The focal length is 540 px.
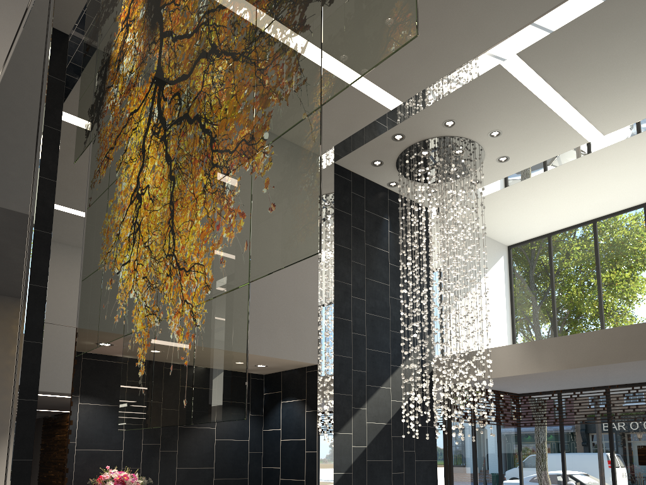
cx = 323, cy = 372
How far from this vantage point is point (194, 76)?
288 centimetres

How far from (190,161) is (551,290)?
937 cm

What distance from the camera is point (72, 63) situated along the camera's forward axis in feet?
18.9

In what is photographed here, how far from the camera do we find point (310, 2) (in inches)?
83.9

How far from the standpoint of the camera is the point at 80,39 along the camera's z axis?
5.85 metres

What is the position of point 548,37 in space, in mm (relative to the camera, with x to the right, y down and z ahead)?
(2398, -3567, 5785)

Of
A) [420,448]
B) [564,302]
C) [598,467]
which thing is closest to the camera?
[420,448]

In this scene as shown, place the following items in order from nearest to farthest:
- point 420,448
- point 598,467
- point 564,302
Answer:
point 420,448
point 598,467
point 564,302

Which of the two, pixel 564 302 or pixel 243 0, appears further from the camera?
pixel 564 302

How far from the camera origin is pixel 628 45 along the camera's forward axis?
5.89 metres

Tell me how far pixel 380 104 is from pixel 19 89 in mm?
6412

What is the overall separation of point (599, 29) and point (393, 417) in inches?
213

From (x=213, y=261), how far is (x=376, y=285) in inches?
247

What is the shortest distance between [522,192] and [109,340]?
791 centimetres

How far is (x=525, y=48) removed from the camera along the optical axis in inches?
234

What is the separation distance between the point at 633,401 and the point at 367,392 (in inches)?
189

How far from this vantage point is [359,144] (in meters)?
7.78

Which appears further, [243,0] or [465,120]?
[465,120]

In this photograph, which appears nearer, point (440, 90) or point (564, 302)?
point (440, 90)

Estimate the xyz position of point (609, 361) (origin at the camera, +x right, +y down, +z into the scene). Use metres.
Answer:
(3.92, -0.16, 7.46)

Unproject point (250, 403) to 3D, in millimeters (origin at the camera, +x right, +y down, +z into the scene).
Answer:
(-1104, 456, 8313)

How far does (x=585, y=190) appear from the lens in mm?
9061

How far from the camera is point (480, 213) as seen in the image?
9.95 meters
